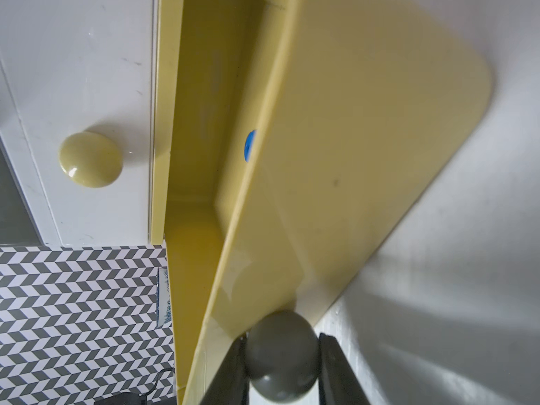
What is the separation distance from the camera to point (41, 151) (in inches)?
4.90

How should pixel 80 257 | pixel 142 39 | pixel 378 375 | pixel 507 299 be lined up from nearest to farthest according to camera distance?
1. pixel 507 299
2. pixel 378 375
3. pixel 142 39
4. pixel 80 257

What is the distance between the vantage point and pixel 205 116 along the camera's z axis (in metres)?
0.198

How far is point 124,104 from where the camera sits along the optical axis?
12.6 cm

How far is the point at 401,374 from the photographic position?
0.251 feet

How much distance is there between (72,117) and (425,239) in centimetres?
16.7

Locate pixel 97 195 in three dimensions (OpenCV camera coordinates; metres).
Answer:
(-0.121, -0.004, 0.157)

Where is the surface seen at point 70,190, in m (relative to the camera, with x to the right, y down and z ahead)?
(-0.131, -0.007, 0.146)

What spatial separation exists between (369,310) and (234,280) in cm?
5.5

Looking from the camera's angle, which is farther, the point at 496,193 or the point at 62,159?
the point at 62,159

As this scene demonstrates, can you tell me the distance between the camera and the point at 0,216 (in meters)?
0.137

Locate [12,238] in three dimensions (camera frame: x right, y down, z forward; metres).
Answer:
(-0.174, 0.023, 0.148)

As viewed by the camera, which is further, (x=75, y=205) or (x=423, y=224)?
(x=75, y=205)

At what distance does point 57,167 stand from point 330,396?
174 mm

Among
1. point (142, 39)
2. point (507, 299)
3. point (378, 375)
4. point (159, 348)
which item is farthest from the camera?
point (159, 348)

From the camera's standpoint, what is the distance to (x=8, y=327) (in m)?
0.498

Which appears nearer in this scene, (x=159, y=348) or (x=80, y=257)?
(x=80, y=257)

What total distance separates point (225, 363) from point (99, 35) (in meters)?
0.138

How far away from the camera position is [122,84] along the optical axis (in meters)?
0.120

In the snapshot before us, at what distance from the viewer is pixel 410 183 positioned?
0.064 meters

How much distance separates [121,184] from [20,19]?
0.088 meters

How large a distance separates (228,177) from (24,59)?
0.435ft

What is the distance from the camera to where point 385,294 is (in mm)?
83
